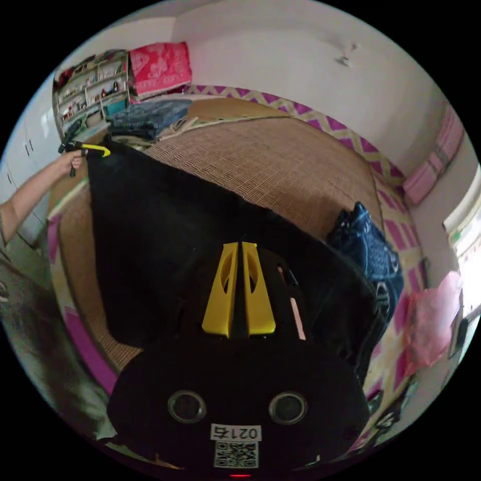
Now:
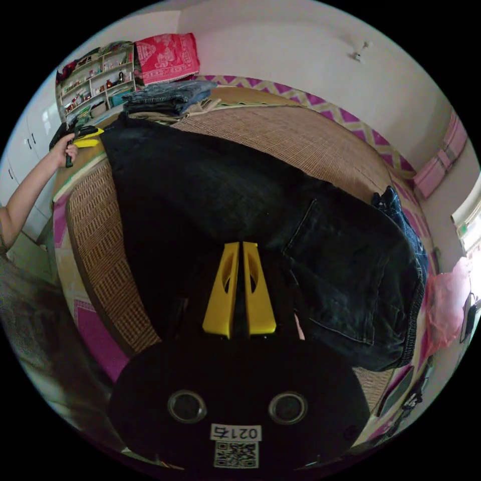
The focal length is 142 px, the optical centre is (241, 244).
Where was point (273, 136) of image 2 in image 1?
[237, 157]
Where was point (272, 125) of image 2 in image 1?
[243, 142]
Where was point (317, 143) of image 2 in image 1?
[288, 159]
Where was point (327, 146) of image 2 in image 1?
[300, 160]
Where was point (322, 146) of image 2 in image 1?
[293, 162]
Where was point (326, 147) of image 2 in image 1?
[298, 161]
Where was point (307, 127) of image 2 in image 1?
[284, 140]
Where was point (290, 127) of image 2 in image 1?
[262, 143]
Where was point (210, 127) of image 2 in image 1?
[178, 152]
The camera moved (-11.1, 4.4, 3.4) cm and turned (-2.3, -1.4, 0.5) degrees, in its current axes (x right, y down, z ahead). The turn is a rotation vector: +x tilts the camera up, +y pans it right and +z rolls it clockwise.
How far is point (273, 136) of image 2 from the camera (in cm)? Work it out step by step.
Same point in image 1: (237, 157)
Lens distortion: too large to triangulate
Depth by eye: about 38.4 cm
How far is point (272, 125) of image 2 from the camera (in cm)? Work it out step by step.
Same point in image 1: (243, 142)
Lens distortion: too large to triangulate
Depth by eye: about 44.5 cm
